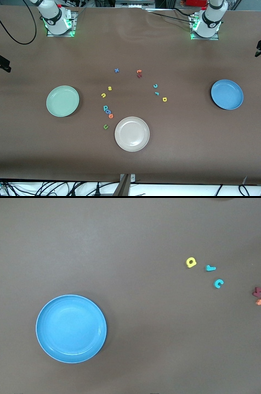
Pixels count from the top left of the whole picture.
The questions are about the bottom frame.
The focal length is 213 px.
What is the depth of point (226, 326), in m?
0.633
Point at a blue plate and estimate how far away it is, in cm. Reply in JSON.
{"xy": [71, 329], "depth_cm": 61.3}
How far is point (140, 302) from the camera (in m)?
0.612
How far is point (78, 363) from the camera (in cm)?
64.1
